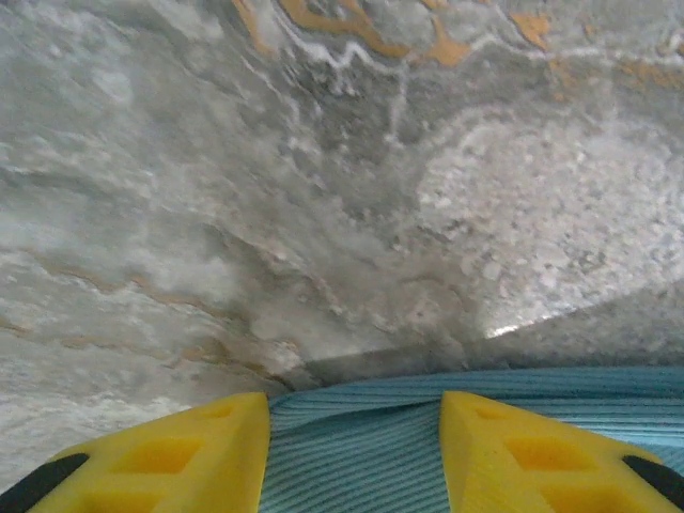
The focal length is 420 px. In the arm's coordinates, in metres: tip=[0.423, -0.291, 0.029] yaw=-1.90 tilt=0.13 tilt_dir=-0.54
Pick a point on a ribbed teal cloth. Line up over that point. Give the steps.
Ribbed teal cloth: at (358, 465)
Going straight down, the gripper lands at: (352, 408)
Error right in the picture ≈ 0.001 m
Error up in the picture ≈ -0.015 m
Picture right, in the arm's axes = (cos(yaw), sin(yaw)) = (cos(-1.90), sin(-1.90)) = (-0.323, -0.946)
Picture up, in the arm's axes = (-sin(yaw), cos(yaw)) = (0.946, -0.323)
Move = error right · picture right + error up · picture up = 0.001 · (-0.323, -0.946) + (-0.015) · (0.946, -0.323) = (-0.015, 0.004) m
Target = tip + move = (0.423, -0.291) + (-0.015, 0.004) = (0.408, -0.287) m
Length of the move = √((-0.015)² + 0.004²) = 0.016 m
Lined up before the move (within 0.02 m)? 0.016 < 0.02, so yes
